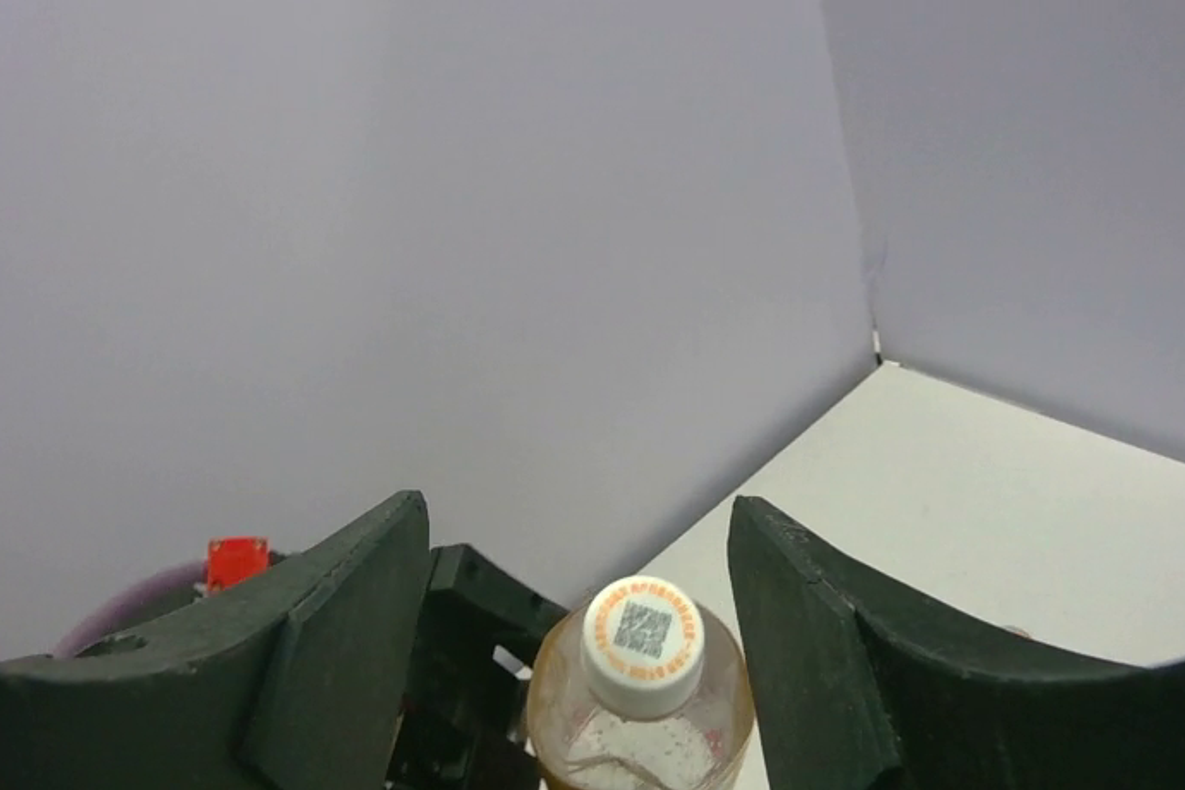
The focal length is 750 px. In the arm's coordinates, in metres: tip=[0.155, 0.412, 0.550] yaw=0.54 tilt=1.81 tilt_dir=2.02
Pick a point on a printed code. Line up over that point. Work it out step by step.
Printed code: pixel (643, 627)
Where the gripper would land: (649, 654)
Offset right in the image ≈ -0.001 m
Offset up in the image ≈ 0.006 m
Image right, in the arm's axes = (cos(yaw), sin(yaw)) = (cos(0.54), sin(0.54)) = (0.858, 0.514)
Image up, in the arm's axes = (-sin(yaw), cos(yaw)) = (-0.514, 0.858)
Move = offset right · image right + offset up · image up = -0.001 · (0.858, 0.514) + 0.006 · (-0.514, 0.858) = (-0.004, 0.005) m
Target = tip + move = (0.155, 0.412) + (-0.004, 0.005) = (0.151, 0.417) m
Length of the move = √((-0.004)² + 0.005²) = 0.006 m
Lined up before the move (within 0.02 m)? 0.006 < 0.02, so yes
